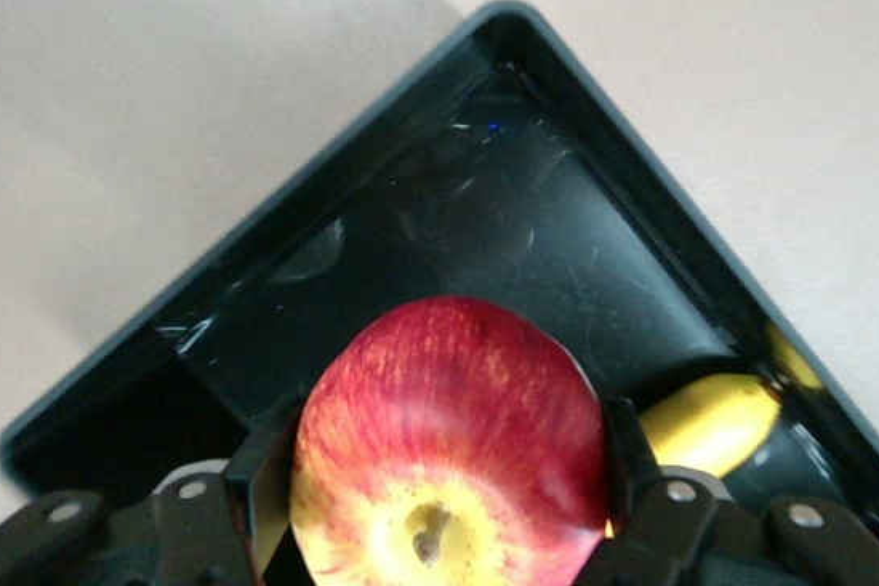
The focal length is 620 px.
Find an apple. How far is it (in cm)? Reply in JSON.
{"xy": [450, 453], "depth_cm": 12.1}
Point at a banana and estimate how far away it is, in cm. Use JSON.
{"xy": [706, 426], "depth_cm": 27.9}
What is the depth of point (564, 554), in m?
0.125
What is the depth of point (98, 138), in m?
0.297
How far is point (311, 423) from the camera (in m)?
0.132
